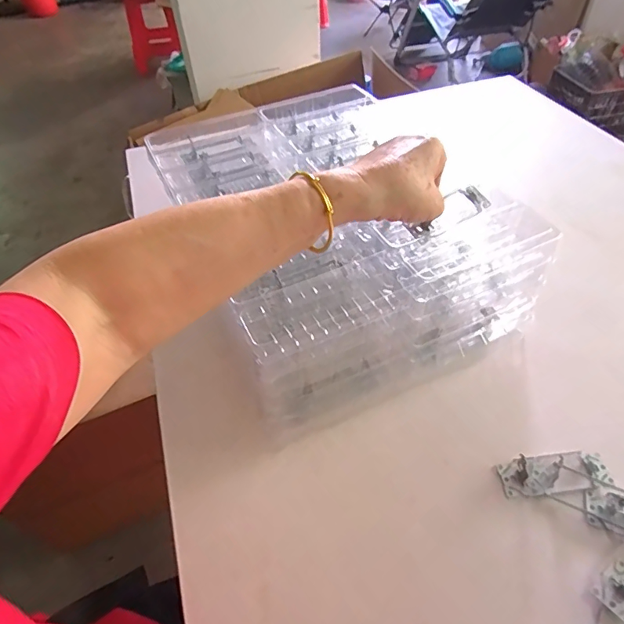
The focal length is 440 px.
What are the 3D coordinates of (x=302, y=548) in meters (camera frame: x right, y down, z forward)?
(-0.009, 0.216, 0.405)

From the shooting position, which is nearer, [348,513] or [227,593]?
[227,593]

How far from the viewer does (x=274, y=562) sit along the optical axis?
15.70 inches

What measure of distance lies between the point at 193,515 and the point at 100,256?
26.9 centimetres

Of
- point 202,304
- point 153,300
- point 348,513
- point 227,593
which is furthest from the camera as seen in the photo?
point 348,513

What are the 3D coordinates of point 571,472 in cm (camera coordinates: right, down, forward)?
(25.3, 15.7, 43.2)

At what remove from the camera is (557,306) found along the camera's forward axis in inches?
22.36

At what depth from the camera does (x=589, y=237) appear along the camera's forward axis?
2.164 feet

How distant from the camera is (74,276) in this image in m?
0.290

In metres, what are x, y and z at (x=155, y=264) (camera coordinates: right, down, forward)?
(-0.108, -0.033, 0.306)

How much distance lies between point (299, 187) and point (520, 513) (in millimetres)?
357

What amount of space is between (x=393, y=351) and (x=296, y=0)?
1.730 meters

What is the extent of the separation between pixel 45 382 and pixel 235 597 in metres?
0.260

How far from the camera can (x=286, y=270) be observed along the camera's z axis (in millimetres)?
464

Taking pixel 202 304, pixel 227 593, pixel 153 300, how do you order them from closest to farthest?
1. pixel 153 300
2. pixel 202 304
3. pixel 227 593

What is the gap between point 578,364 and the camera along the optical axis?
521 mm

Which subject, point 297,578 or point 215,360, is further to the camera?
point 215,360

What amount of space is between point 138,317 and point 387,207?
20.8 cm

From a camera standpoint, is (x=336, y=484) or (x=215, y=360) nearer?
(x=336, y=484)

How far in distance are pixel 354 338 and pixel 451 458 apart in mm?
161

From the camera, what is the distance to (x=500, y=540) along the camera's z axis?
39.5 cm

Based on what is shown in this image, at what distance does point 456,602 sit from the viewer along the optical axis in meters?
0.361

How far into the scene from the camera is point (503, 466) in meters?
0.441
